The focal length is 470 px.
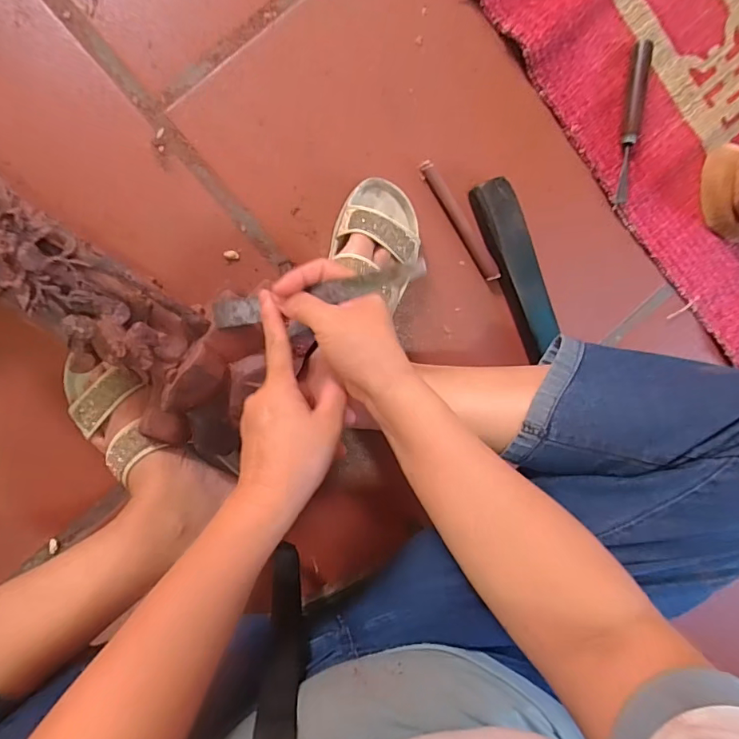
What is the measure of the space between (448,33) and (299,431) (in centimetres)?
45.2

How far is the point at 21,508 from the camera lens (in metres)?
0.51

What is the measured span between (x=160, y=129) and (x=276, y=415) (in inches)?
13.39

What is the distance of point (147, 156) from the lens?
0.47m

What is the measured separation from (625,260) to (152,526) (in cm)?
57.4

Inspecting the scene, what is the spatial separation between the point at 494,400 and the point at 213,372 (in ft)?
0.76

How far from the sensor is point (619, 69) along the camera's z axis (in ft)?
1.72

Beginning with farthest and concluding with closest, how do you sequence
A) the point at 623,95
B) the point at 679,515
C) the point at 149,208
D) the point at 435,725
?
the point at 623,95 → the point at 149,208 → the point at 679,515 → the point at 435,725

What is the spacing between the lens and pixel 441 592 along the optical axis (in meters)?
0.38

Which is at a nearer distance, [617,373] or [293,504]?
[293,504]

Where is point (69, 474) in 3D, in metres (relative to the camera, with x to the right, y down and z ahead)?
(-0.327, 0.114, 0.514)

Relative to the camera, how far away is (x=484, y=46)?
499 millimetres

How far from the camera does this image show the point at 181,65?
46.4 cm

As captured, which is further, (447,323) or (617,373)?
(447,323)

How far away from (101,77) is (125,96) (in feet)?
0.09

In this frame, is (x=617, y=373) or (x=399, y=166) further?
(x=399, y=166)

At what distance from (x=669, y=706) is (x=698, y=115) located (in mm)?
611

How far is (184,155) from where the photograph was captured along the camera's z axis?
18.68 inches

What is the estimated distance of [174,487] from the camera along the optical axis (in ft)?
1.33

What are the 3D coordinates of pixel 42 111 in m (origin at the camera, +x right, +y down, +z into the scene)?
(-0.315, -0.249, 0.453)

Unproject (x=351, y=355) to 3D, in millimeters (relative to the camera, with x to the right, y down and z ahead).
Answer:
(-12, -9, 314)

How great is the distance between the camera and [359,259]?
436 millimetres

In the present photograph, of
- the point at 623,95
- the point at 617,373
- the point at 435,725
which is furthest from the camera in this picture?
the point at 623,95
